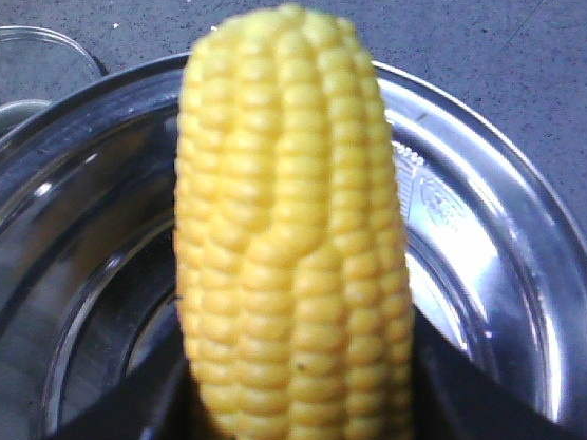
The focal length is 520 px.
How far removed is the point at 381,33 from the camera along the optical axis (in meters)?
0.403

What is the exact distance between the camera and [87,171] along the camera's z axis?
220 mm

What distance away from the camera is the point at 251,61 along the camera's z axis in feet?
0.266

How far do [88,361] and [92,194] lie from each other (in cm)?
7.4

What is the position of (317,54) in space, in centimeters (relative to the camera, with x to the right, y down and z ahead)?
(0.4, -2.7, 8.3)

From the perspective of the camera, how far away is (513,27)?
0.391m

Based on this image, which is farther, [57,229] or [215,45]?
[57,229]

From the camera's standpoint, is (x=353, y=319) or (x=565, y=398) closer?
(x=353, y=319)

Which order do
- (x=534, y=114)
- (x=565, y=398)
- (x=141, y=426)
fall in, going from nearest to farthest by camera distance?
(x=141, y=426) → (x=565, y=398) → (x=534, y=114)

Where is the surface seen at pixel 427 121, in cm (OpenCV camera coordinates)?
(4.9, -3.6, 18.8)

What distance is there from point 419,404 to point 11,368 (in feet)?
0.603

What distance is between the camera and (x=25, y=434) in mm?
207

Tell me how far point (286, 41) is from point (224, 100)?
1.4 cm

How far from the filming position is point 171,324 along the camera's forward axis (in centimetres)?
24.8

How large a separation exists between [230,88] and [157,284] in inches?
7.29

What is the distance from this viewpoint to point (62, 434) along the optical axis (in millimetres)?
70

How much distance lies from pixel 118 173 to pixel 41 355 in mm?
82

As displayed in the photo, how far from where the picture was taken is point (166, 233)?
0.247 metres

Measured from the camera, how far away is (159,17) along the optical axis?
1.446 ft

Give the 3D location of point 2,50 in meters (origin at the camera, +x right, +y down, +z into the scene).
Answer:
(-0.249, -0.146, 0.441)

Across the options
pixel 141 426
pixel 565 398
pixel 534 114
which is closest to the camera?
pixel 141 426

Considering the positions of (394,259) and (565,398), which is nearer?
(394,259)
